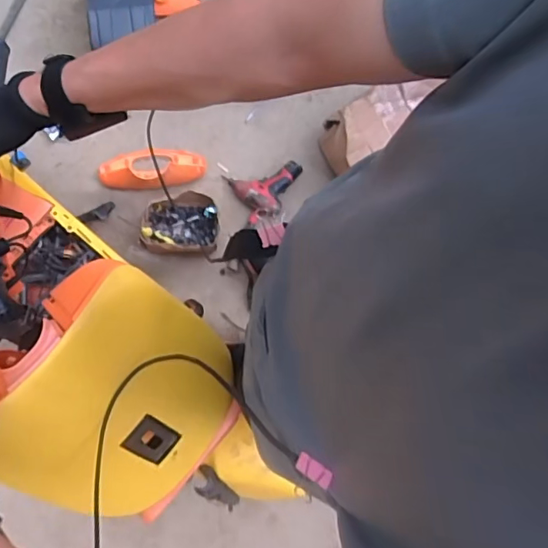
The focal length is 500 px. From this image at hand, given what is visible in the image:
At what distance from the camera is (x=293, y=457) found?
1.438 ft

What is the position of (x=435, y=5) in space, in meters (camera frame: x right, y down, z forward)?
(0.082, -0.143, 0.266)

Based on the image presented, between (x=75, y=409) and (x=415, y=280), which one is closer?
(x=415, y=280)

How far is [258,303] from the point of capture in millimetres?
541

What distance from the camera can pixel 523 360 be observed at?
218 mm

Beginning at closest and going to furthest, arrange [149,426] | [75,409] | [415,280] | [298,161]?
[415,280] < [75,409] < [149,426] < [298,161]

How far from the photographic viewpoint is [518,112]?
23.6 centimetres

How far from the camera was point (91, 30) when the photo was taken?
128.1cm

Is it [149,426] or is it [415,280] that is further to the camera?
[149,426]

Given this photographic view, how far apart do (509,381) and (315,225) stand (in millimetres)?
226

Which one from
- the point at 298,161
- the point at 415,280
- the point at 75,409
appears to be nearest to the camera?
the point at 415,280

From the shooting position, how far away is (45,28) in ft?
4.685

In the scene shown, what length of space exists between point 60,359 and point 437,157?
0.402m

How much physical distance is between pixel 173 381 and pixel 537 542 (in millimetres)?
480

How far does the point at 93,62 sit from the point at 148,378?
37.5 centimetres

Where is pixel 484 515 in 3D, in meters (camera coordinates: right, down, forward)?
(0.072, 0.085, 0.236)

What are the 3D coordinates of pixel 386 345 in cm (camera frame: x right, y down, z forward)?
(5.2, 3.2, 29.6)

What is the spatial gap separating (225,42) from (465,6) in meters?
0.156

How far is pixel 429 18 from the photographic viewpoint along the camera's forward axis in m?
0.270

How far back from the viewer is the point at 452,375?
246mm

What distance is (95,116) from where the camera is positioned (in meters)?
0.425

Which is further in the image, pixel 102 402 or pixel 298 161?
pixel 298 161

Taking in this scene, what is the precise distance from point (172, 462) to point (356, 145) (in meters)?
0.894
